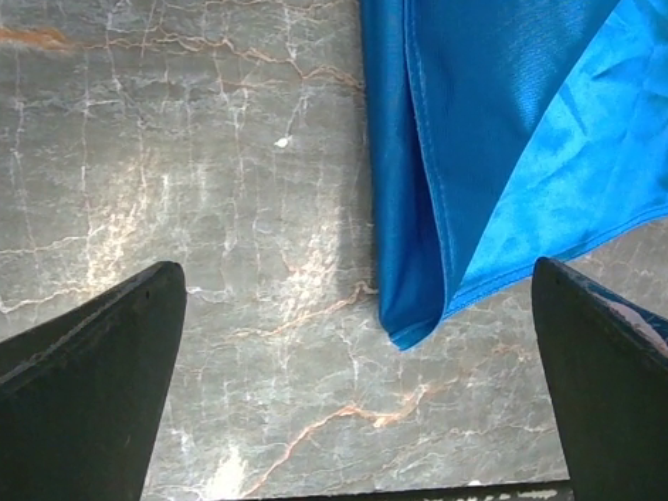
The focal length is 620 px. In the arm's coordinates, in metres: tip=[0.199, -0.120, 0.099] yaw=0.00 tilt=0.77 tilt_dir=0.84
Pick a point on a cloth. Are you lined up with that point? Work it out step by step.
Cloth: pixel (535, 47)
Going straight down, the gripper lands at: (219, 180)
Offset right in the image ~ 0.147 m
Offset up in the image ~ 0.039 m
Image right, in the arm's axes = (cos(yaw), sin(yaw)) = (cos(0.00), sin(0.00)) = (1.000, 0.000)
Image up, in the arm's axes = (-sin(yaw), cos(yaw)) = (0.000, 1.000)
Move = offset right * image right + offset up * image up = 0.147 * (1.000, 0.000) + 0.039 * (0.000, 1.000) = (0.147, 0.039) m
Goal = tip + move = (0.199, -0.120) + (0.147, 0.039) = (0.346, -0.081) m
Length of the move = sqrt(0.147**2 + 0.039**2) = 0.152 m
Lined up (within 0.02 m)? 0.152 >= 0.02, so no
